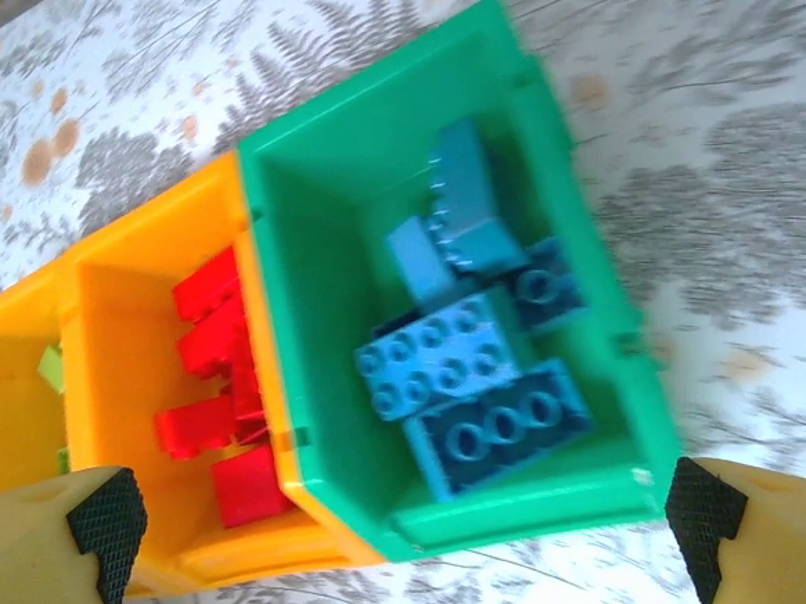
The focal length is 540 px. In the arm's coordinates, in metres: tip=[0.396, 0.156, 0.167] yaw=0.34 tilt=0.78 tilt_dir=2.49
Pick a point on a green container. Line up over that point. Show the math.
Green container: pixel (337, 171)
Spot straight below the gripper: (561, 432)
Gap right in the picture ≈ -0.088 m
Gap up in the picture ≈ 0.115 m
Picture right, in the arm's axes = (cos(yaw), sin(yaw)) = (cos(0.34), sin(0.34)) = (0.943, 0.333)
Picture up, in the arm's axes = (-sin(yaw), cos(yaw)) = (-0.333, 0.943)
Move = gap right × picture right + gap up × picture up = -0.088 × (0.943, 0.333) + 0.115 × (-0.333, 0.943) = (-0.121, 0.079) m
New position = tip + move = (0.396, 0.156) + (-0.121, 0.079) = (0.275, 0.235) m
Length of the move = √((-0.121)² + 0.079²) = 0.145 m
Lined up before moving (within 0.02 m)? 0.145 ≥ 0.02, so no
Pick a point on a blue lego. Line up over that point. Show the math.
Blue lego: pixel (470, 442)
Spot straight below the gripper: (561, 432)
Gap right in the picture ≈ -0.029 m
Gap up in the picture ≈ -0.002 m
Picture right, in the arm's axes = (cos(yaw), sin(yaw)) = (cos(0.34), sin(0.34)) = (0.943, 0.333)
Picture up, in the arm's axes = (-sin(yaw), cos(yaw)) = (-0.333, 0.943)
Move = gap right × picture right + gap up × picture up = -0.029 × (0.943, 0.333) + (-0.002) × (-0.333, 0.943) = (-0.027, -0.012) m
New position = tip + move = (0.396, 0.156) + (-0.027, -0.012) = (0.369, 0.144) m
Length of the move = √((-0.027)² + (-0.012)²) = 0.030 m
Lined up before moving (within 0.02 m)? 0.030 ≥ 0.02, so no
